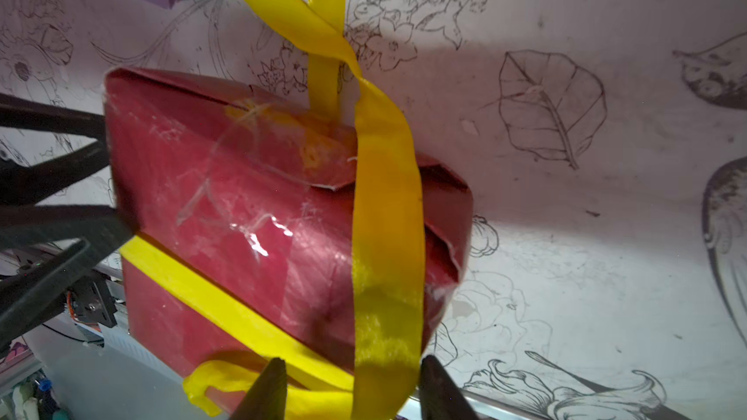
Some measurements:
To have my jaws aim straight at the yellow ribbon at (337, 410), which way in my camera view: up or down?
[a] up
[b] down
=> b
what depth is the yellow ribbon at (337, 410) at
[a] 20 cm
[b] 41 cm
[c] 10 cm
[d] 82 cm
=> c
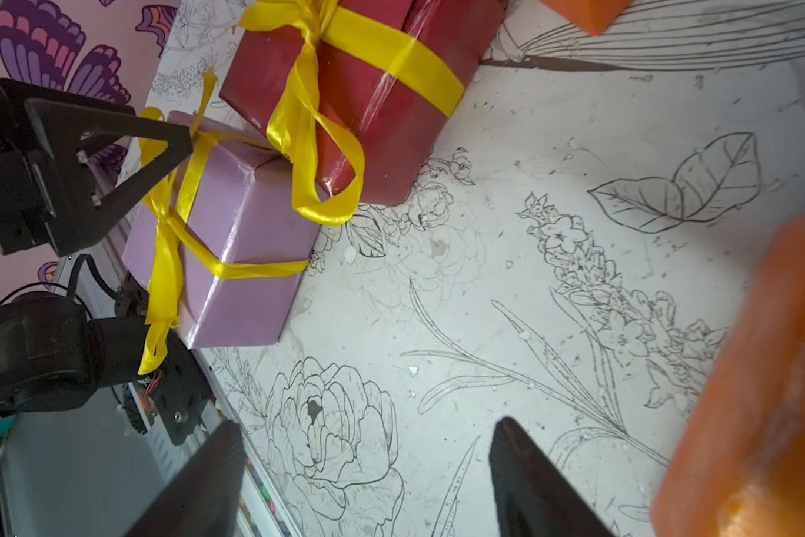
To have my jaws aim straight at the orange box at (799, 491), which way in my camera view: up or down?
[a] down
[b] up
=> a
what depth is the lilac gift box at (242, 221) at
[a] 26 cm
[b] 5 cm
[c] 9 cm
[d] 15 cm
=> a
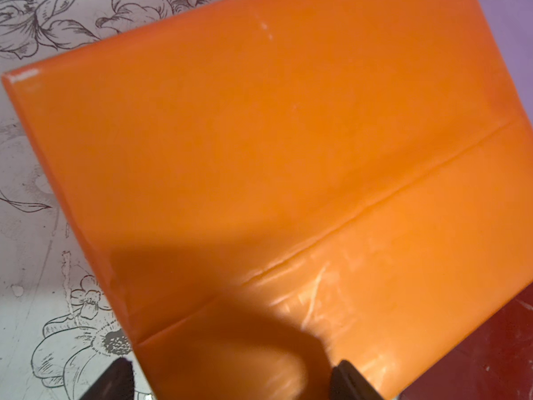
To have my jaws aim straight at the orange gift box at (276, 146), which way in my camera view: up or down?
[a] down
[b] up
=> b
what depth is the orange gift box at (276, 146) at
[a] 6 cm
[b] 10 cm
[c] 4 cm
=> b
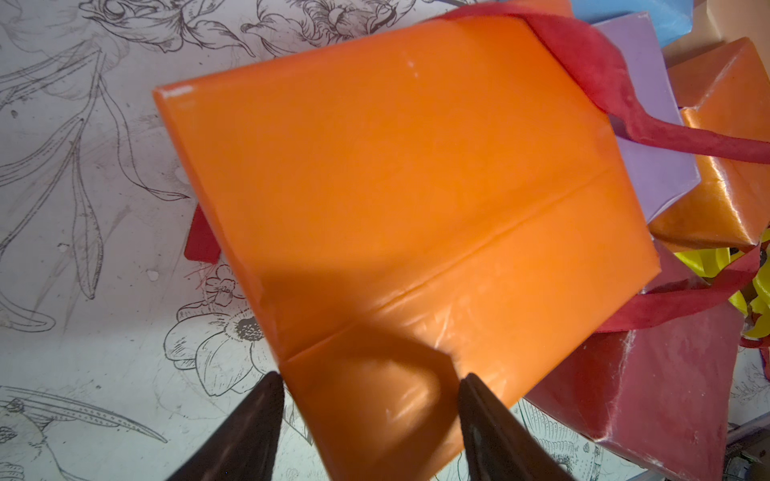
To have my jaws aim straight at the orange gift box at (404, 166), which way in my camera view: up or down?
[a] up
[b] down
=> a
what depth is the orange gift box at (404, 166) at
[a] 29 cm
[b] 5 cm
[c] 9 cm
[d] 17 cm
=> c
